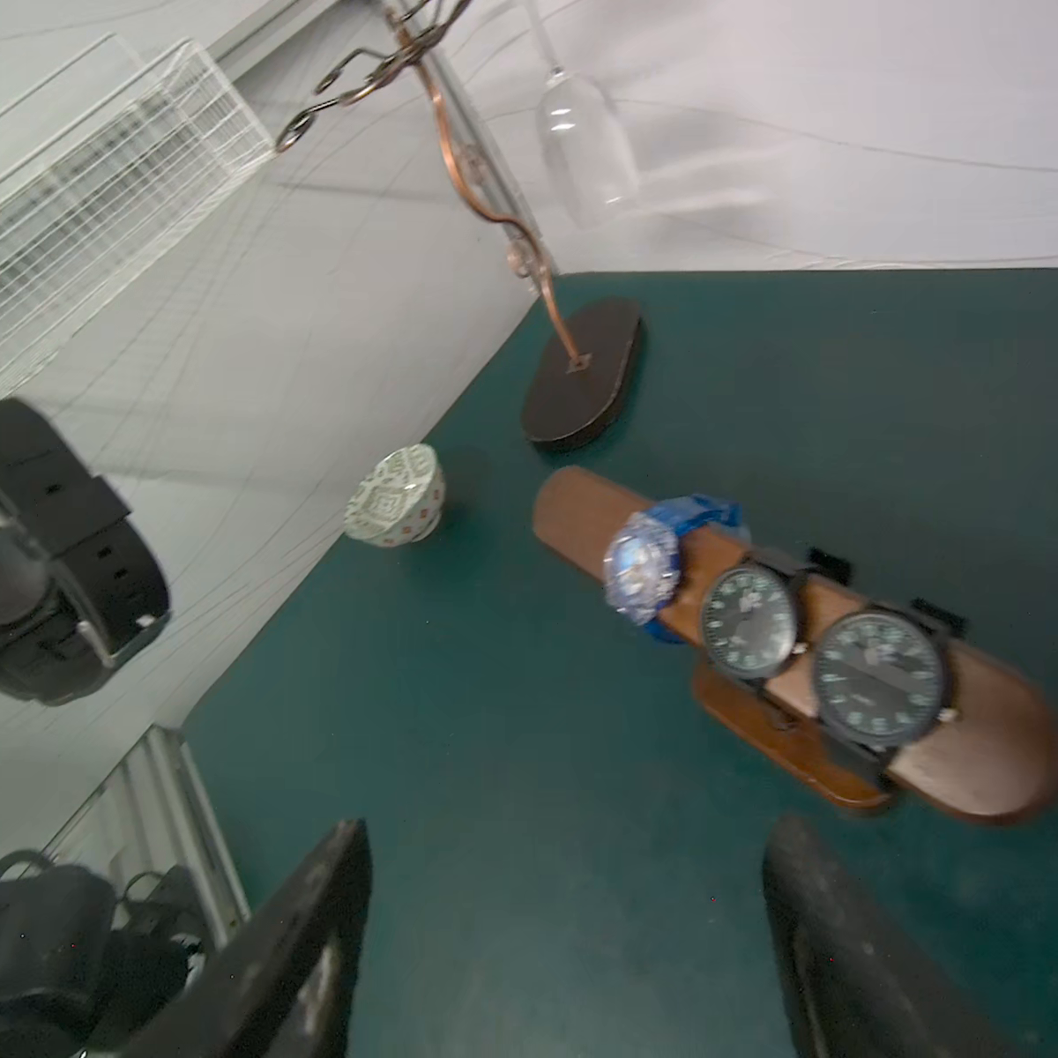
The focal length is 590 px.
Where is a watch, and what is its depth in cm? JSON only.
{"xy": [640, 560], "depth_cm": 25.3}
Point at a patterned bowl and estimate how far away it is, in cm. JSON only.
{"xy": [399, 494], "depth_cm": 64.2}
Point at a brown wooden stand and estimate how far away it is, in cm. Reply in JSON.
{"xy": [987, 765], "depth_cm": 17.1}
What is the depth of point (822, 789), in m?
0.313
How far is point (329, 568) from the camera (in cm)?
69.4
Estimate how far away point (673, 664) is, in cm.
41.2
